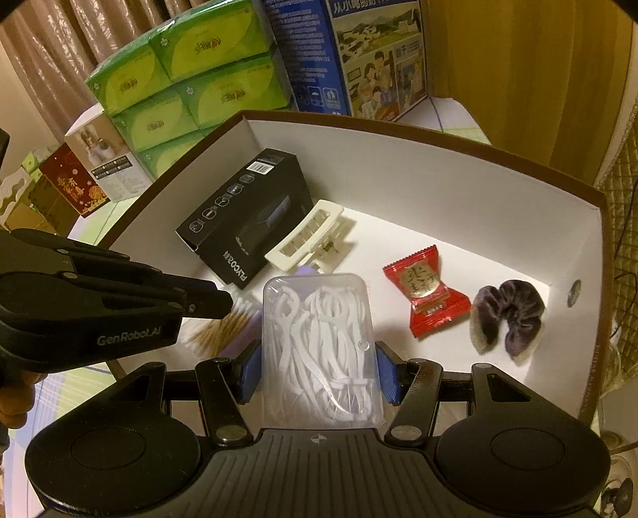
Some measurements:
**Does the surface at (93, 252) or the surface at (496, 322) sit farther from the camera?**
the surface at (496, 322)

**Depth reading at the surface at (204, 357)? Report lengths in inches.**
approx. 9 inches

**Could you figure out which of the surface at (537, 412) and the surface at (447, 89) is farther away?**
the surface at (447, 89)

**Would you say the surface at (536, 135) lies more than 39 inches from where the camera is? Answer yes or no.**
no

